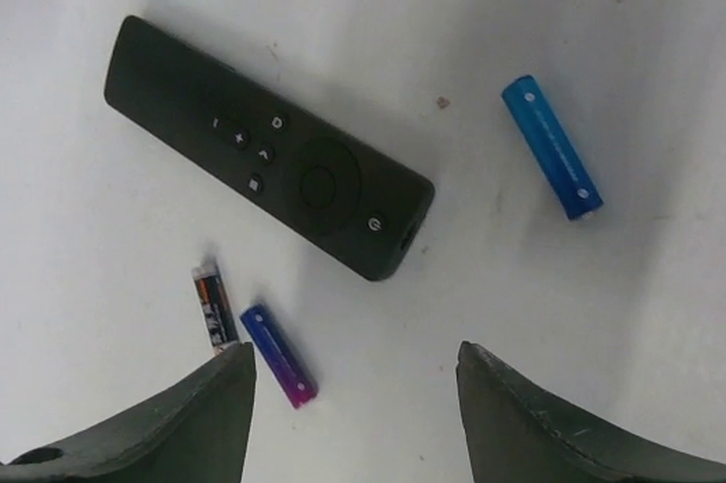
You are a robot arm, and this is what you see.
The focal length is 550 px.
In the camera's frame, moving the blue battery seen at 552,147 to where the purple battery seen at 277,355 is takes 9 centimetres to the left, 6 centimetres down and 6 centimetres forward.
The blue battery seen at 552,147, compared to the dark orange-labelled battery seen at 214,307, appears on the right side in the image.
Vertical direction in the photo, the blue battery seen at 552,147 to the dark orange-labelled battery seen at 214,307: down.
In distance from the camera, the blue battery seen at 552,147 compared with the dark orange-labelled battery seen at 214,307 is closer.
